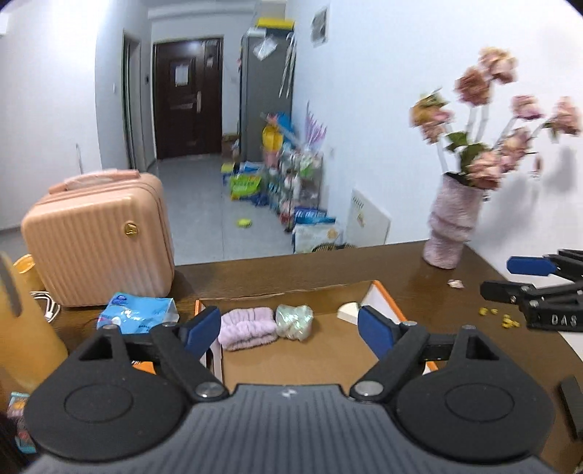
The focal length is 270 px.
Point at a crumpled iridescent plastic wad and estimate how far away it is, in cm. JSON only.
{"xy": [294, 321], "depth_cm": 43.0}
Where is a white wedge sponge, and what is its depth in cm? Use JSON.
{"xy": [347, 311], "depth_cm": 49.4}
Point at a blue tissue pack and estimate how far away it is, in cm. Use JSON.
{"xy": [138, 313], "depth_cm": 39.5}
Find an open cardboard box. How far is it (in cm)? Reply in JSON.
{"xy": [291, 357], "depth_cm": 42.1}
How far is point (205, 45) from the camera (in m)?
3.40
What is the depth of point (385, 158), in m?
1.26
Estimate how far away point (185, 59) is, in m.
3.43
